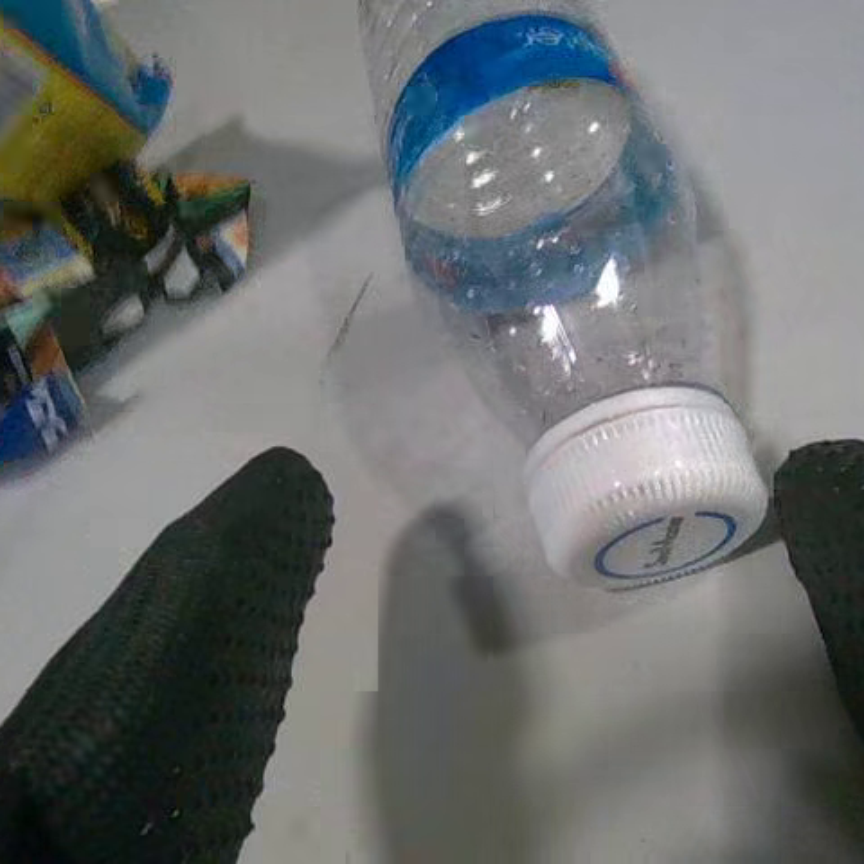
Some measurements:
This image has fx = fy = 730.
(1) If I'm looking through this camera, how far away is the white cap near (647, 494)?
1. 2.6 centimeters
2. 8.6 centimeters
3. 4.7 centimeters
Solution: 2
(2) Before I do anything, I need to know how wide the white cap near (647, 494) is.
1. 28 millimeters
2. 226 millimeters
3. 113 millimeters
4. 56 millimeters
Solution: 1
